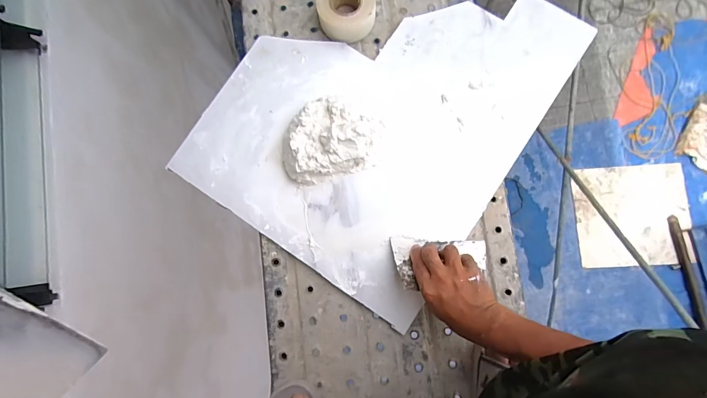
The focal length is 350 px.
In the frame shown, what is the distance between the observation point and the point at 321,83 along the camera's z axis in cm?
62.6

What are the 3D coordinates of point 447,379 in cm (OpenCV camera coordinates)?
(15.4, 29.6, 57.4)

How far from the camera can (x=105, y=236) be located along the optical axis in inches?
40.37

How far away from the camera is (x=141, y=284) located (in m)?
1.154

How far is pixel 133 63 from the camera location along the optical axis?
1374 millimetres

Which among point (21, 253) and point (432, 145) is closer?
point (432, 145)

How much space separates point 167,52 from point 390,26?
1.487 meters

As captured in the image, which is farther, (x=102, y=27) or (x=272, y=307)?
(x=102, y=27)

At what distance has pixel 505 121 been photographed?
609mm

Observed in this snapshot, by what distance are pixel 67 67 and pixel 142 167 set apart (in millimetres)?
377

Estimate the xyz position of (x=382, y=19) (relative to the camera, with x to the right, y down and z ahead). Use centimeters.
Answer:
(5.6, -33.8, 65.7)

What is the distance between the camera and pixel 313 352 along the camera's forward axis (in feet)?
1.926

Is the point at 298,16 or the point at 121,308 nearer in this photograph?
the point at 298,16

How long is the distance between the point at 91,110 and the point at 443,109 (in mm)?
1092

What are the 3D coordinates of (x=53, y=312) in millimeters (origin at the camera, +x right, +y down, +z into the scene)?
(-728, 276, 829)

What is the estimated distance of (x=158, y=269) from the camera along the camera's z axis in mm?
1252

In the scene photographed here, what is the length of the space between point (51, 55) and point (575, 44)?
4.285ft

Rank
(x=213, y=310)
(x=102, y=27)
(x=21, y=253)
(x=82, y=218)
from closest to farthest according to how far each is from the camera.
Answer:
(x=21, y=253)
(x=82, y=218)
(x=102, y=27)
(x=213, y=310)

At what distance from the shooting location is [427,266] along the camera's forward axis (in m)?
0.512

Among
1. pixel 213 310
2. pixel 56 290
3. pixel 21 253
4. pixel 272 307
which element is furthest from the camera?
pixel 213 310

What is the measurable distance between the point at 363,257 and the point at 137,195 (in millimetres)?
1008

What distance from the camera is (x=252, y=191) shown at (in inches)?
24.02

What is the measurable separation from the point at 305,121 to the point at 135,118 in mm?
1046
